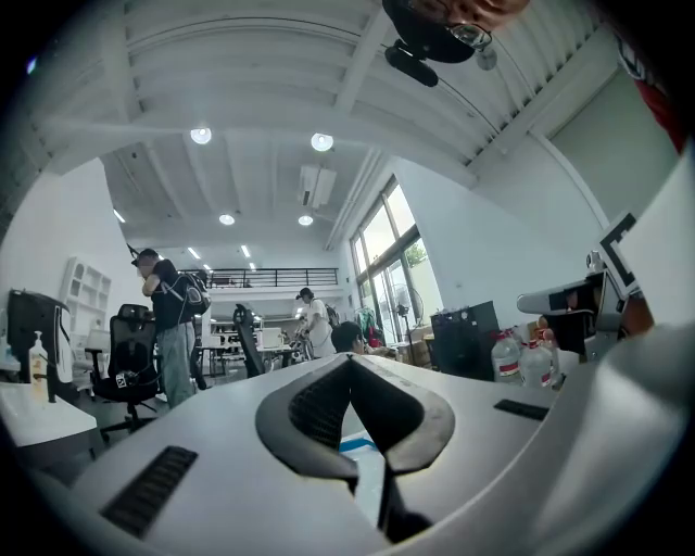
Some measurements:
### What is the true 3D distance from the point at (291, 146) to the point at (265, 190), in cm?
209 centimetres

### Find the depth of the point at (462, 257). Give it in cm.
222 centimetres

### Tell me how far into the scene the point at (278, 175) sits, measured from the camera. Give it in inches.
194 inches

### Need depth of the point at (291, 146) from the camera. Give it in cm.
409 centimetres

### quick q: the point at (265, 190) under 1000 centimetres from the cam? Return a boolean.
true

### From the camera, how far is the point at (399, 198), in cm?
419 centimetres

